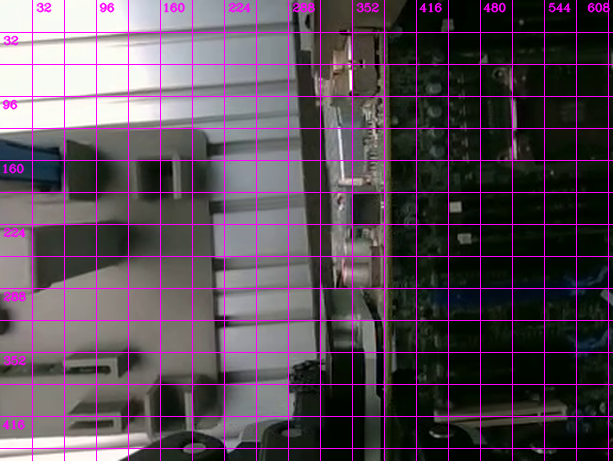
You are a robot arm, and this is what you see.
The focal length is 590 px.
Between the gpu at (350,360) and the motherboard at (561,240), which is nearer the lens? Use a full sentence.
Looking at the motherboard at (561,240) and the gpu at (350,360), the camera sits closer to the gpu.

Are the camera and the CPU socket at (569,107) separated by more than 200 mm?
Yes.

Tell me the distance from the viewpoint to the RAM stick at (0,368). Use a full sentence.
Along the camera's viewing axis, the RAM stick at (0,368) is 395 mm out.

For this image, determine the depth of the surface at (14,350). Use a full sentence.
In this image, the depth of the surface at (14,350) is roughly 405 mm.

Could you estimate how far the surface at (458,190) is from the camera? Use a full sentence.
The surface at (458,190) has a depth from the camera of 382 mm.

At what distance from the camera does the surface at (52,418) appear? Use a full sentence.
Judging by eye, the surface at (52,418) is 407 mm from the camera.

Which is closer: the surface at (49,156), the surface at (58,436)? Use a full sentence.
Between the surface at (58,436) and the surface at (49,156), the nearer to the camera turns out to be the surface at (49,156).

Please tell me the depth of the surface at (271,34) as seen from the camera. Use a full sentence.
Measured from the camera, the surface at (271,34) is 397 mm away.

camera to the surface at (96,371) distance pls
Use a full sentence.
The depth of the surface at (96,371) is 382 mm.

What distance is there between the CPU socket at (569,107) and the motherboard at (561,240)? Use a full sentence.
Taking depth into account, the CPU socket at (569,107) and the motherboard at (561,240) are 89 mm apart.

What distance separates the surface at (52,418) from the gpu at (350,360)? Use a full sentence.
The actual distance between the surface at (52,418) and the gpu at (350,360) is close to 343 mm.

